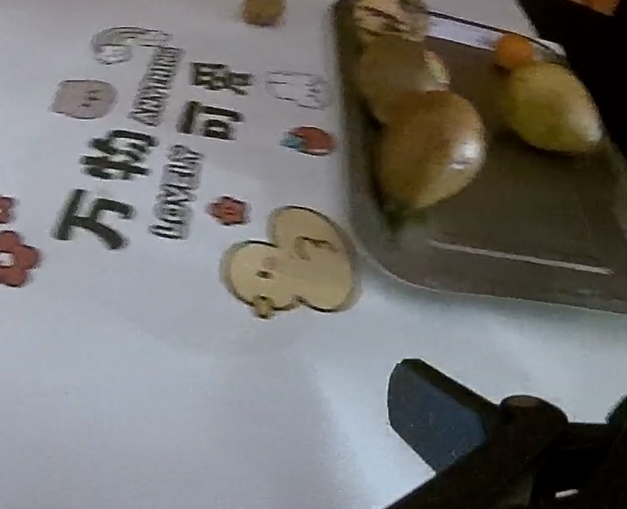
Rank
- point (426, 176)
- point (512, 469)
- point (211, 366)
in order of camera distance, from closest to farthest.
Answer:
point (512, 469)
point (211, 366)
point (426, 176)

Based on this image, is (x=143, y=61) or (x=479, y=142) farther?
(x=143, y=61)

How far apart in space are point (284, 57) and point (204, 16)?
0.234 feet

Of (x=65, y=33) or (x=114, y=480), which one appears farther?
(x=65, y=33)

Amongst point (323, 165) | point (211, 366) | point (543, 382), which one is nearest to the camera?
point (211, 366)

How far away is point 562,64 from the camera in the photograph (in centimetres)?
49.6

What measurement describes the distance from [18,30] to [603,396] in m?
0.407

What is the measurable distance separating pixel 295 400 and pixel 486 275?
12.2cm

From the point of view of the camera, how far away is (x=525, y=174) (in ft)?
1.275

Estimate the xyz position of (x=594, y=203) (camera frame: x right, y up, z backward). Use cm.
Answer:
(18.7, 3.0, -38.7)

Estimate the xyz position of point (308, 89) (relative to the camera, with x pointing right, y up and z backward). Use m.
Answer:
(-0.002, 0.104, -0.392)

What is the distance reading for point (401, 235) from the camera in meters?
0.319

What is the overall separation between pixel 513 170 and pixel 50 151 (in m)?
0.277

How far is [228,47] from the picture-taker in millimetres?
405

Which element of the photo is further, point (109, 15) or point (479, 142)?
point (109, 15)

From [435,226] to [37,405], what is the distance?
21.7cm

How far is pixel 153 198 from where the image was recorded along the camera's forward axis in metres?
0.290

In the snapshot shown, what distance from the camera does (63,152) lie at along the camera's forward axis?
0.968 feet

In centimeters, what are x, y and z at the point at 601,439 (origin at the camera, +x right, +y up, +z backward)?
(4.8, -3.0, -9.2)

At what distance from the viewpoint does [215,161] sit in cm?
32.0

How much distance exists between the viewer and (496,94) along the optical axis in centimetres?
45.2

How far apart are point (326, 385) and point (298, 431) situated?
0.025 m

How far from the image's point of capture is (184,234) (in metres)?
0.280
